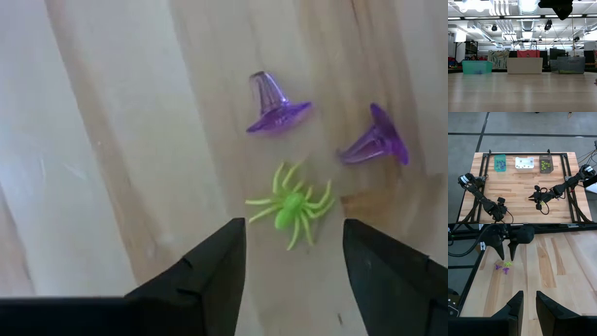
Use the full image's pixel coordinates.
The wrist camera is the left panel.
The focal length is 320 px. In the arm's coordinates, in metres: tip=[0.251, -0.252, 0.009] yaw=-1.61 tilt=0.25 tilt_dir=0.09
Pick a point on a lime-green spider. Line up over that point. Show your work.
Lime-green spider: at (292, 206)
Where the gripper would land: (294, 223)
Offset right in the image ≈ -0.001 m
Offset up in the image ≈ 0.007 m
Image right, in the arm's axes = (cos(yaw), sin(yaw)) = (cos(-1.61), sin(-1.61)) = (-0.039, -0.999)
Image up, in the arm's axes = (-sin(yaw), cos(yaw)) = (0.999, -0.039)
Move = offset right × image right + offset up × image up = -0.001 × (-0.039, -0.999) + 0.007 × (0.999, -0.039) = (0.007, 0.001) m
New position = tip + move = (0.251, -0.252) + (0.007, 0.001) = (0.258, -0.251) m
Length of the move = √(0.007² + 0.001²) = 0.007 m
Already lined up (within 0.02 m)? 0.007 < 0.02, so yes
